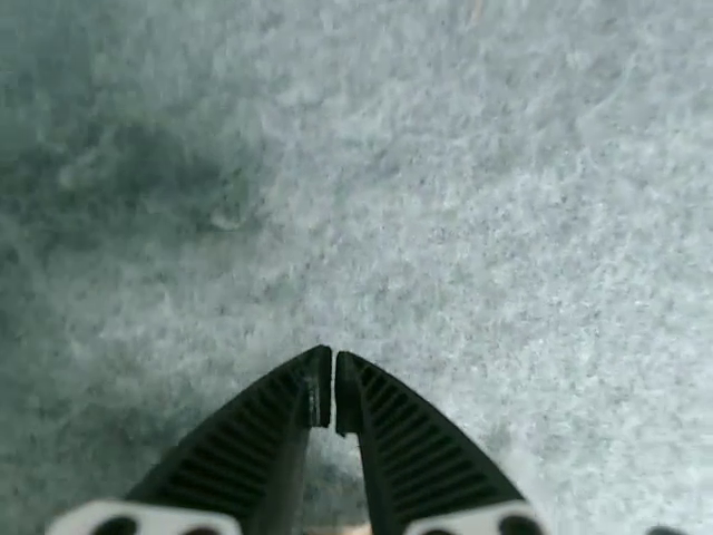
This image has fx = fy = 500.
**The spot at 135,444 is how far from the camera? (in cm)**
around 19.3 centimetres

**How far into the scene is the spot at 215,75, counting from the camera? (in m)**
around 0.169 metres

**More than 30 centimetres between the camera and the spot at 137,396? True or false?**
false

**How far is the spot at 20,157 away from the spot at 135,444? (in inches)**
around 4.4 inches

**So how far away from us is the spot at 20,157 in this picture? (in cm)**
around 17.4 centimetres

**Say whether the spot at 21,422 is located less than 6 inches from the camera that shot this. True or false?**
false

